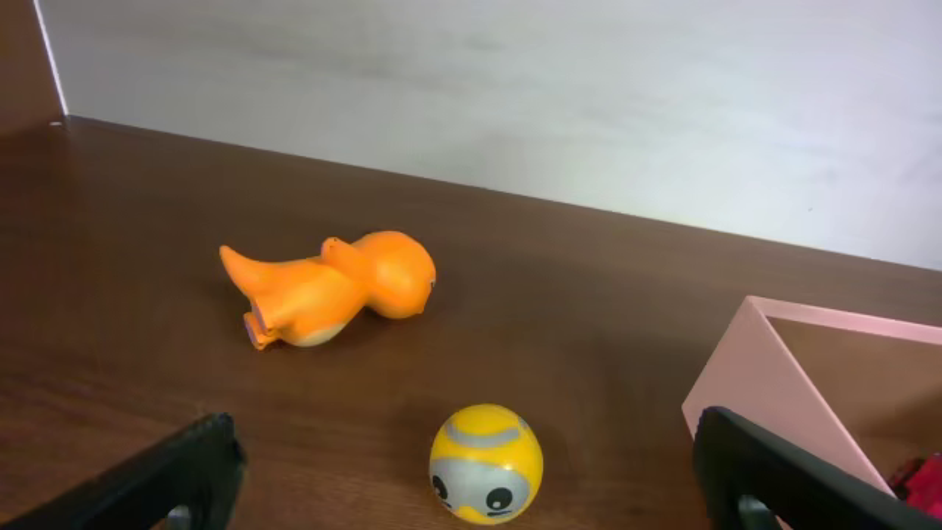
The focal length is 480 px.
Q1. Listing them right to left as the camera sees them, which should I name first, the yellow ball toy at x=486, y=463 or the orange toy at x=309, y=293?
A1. the yellow ball toy

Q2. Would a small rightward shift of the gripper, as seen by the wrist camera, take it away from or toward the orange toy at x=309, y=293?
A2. away from

